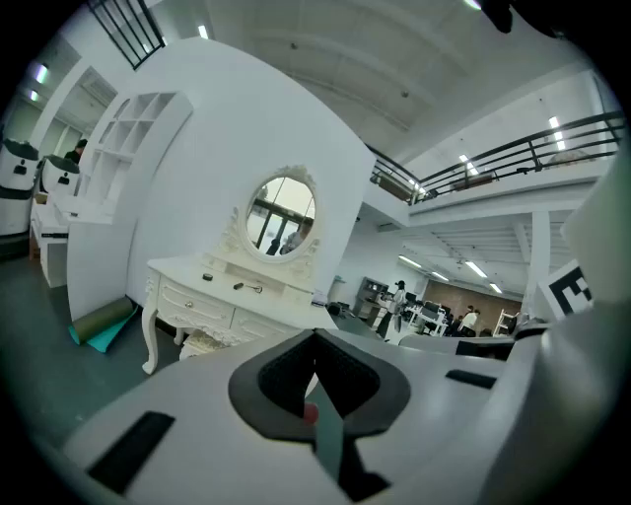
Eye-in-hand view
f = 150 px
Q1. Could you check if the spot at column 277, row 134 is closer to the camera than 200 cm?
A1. Yes.

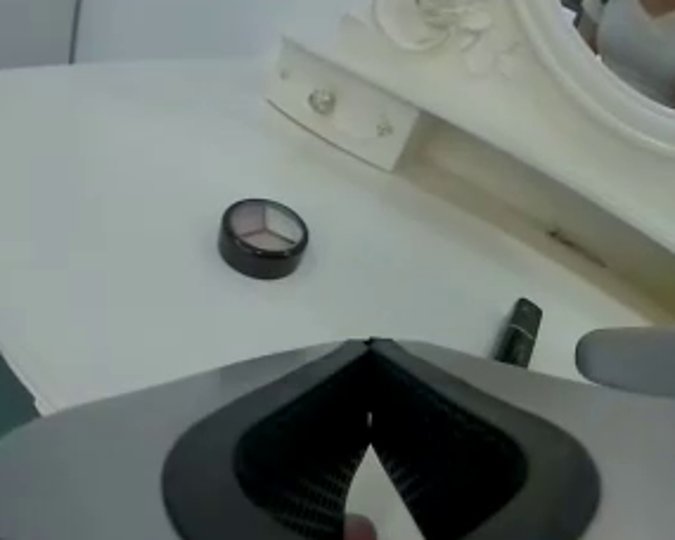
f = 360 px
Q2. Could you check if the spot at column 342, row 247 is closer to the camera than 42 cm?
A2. Yes.

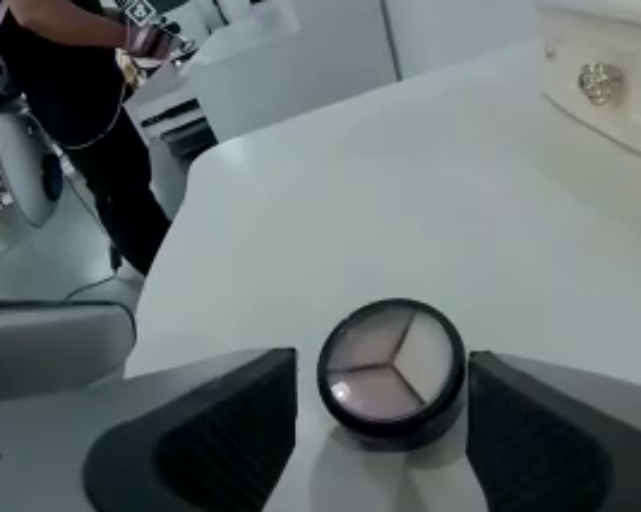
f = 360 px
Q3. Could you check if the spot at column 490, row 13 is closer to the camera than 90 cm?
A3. Yes.

